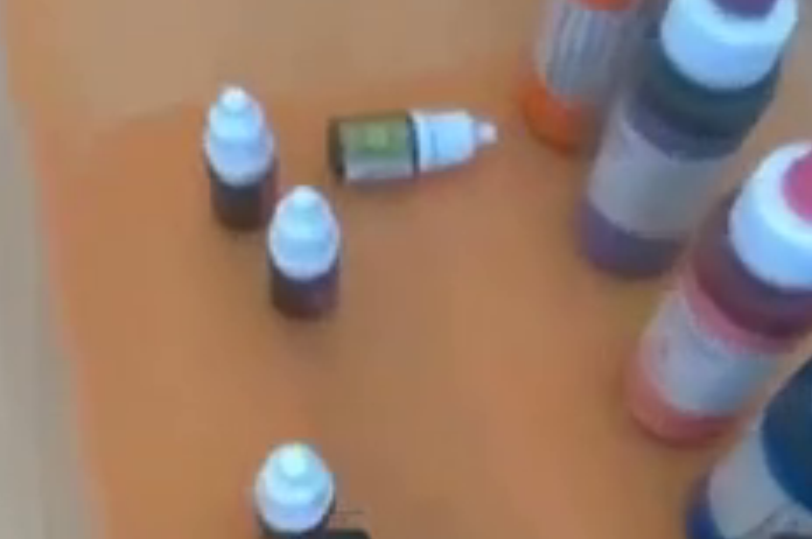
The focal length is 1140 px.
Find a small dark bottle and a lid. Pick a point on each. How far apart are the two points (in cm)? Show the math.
Small dark bottle: at (302, 236), depth ≈ 27.8 cm
Lid: at (295, 488), depth ≈ 25.0 cm
Gap across the image ≈ 6.0 cm
Depth gap = 27.8 − 25.0 = 2.8 cm
Total distance = √(gap across the image² + depth gap²) = √(6.0² + 2.8²) = 6.6 cm
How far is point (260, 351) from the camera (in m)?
0.310
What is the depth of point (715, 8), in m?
0.248
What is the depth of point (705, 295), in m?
0.256
